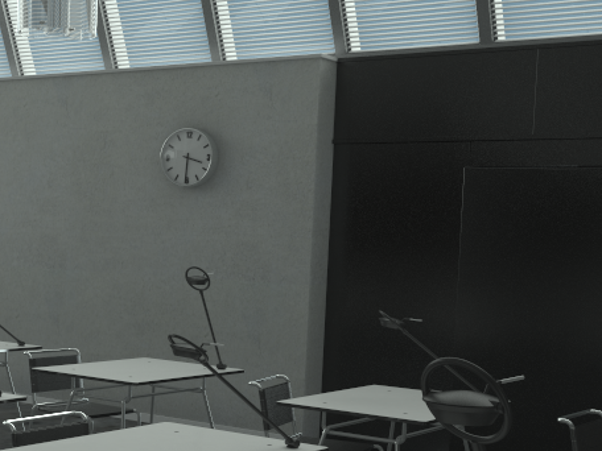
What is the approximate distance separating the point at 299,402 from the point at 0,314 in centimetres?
465

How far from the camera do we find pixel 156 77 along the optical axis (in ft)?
27.2

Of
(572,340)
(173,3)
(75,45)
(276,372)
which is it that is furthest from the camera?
(75,45)

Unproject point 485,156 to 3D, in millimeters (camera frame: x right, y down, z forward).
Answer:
(1095, -412, 7203)

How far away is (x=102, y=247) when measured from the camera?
27.8 ft

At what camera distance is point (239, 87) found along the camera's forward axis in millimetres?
7900

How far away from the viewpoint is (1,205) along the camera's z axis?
9.03 metres

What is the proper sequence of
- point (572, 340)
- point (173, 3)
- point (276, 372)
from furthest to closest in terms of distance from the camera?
point (173, 3)
point (276, 372)
point (572, 340)

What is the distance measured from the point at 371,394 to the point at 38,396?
13.6ft

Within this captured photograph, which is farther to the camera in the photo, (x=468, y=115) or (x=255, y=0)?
(x=255, y=0)

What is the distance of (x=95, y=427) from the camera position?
7897mm

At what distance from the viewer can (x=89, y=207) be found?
8.55m

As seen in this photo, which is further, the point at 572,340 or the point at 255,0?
the point at 255,0

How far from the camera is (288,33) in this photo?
7.94 m

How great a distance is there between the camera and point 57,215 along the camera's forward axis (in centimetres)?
872

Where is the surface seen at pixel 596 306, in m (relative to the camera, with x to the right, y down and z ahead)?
(1.67, 0.47, 6.85)

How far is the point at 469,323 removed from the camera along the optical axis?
698 cm

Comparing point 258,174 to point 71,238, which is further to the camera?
point 71,238

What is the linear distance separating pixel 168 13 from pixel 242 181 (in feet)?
4.72

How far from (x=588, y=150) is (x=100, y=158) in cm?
349

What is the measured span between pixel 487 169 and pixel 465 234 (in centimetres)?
40

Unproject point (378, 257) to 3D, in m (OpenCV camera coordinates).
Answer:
(0.49, 0.21, 7.55)

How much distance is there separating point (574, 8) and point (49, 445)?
4444 millimetres
